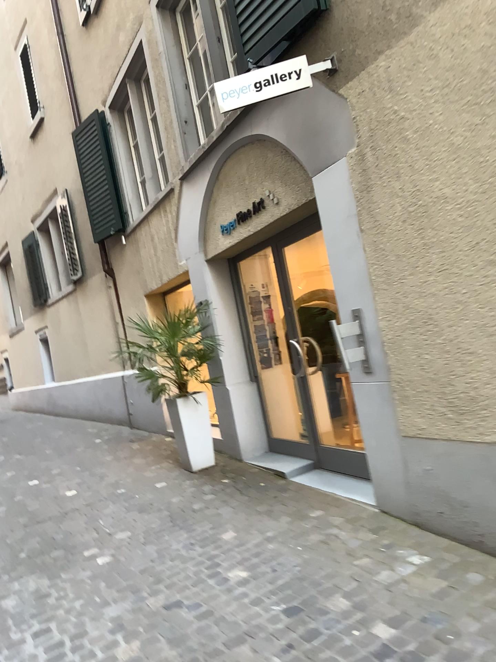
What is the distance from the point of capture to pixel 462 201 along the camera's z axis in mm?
2557

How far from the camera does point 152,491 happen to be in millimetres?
4770

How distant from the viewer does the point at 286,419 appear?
4.97 m

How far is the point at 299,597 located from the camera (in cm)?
266

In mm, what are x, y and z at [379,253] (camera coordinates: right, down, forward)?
(736, -425, 3123)

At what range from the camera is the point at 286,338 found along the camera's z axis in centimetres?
470

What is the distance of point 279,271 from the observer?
4.63 m

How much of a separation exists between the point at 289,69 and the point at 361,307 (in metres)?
1.43

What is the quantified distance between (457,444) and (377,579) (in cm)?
78

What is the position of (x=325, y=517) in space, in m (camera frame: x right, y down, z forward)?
(0.49, 1.20, 3.55)

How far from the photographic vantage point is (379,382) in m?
3.34

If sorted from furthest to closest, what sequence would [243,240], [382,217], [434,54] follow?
1. [243,240]
2. [382,217]
3. [434,54]

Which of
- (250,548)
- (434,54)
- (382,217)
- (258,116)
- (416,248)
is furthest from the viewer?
(258,116)

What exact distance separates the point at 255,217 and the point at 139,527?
8.11 feet

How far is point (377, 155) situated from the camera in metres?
3.01

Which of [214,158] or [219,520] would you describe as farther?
[214,158]

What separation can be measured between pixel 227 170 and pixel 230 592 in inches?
132

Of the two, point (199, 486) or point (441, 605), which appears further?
point (199, 486)

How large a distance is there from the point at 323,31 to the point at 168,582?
3.24 m

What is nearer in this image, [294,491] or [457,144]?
[457,144]

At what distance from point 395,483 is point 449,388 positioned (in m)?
0.81

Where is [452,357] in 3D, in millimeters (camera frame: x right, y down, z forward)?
(1017, 139, 2781)

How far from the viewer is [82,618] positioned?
2.83 meters
